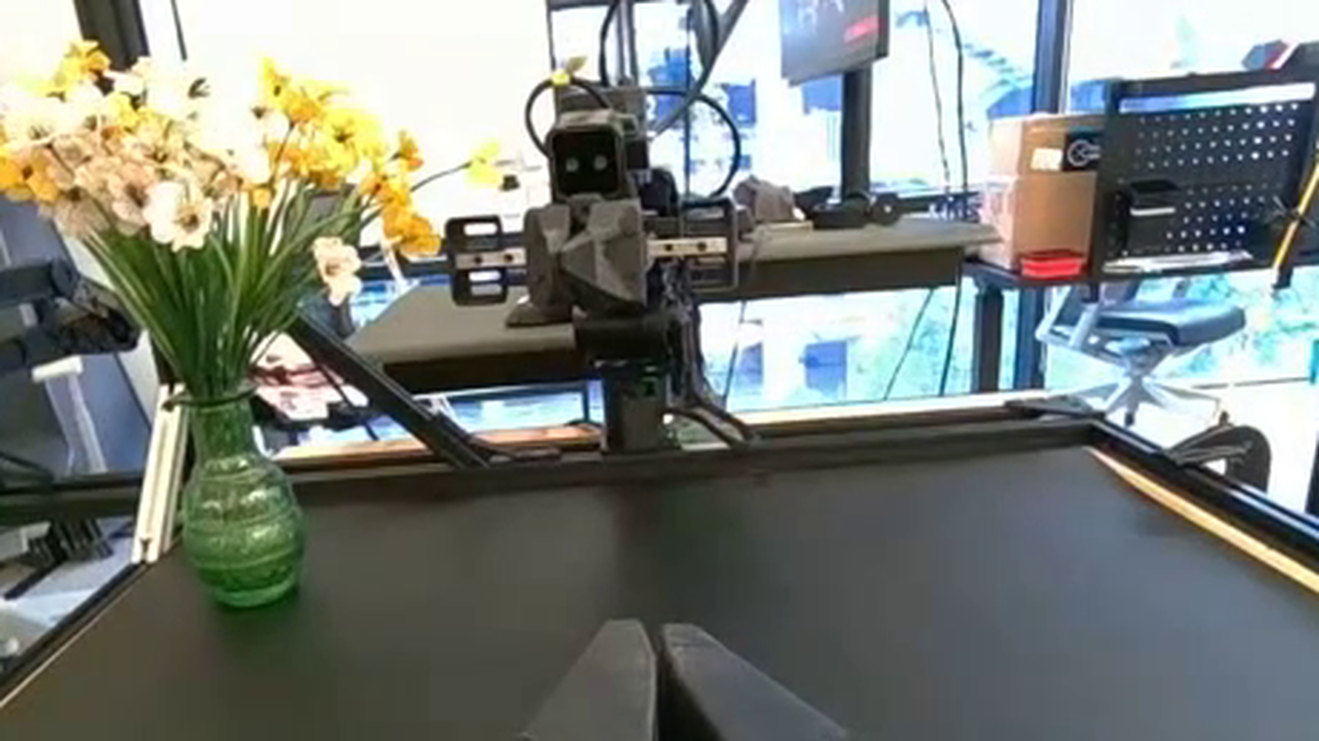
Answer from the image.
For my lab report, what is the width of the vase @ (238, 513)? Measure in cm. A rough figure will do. 6 centimeters
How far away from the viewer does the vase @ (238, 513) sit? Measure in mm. 572 millimeters
